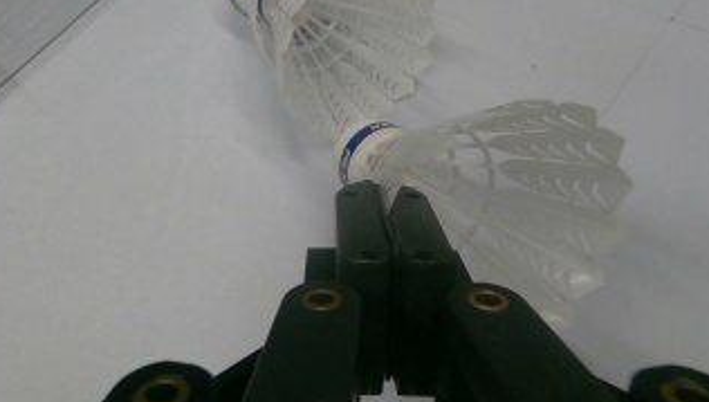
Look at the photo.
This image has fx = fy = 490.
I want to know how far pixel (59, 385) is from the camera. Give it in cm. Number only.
16.6
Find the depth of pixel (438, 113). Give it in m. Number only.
0.187
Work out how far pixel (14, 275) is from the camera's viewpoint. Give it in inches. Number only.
7.5
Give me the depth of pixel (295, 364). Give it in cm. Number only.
6.0
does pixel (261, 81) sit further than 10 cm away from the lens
yes
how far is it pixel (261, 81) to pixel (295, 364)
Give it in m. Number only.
0.170
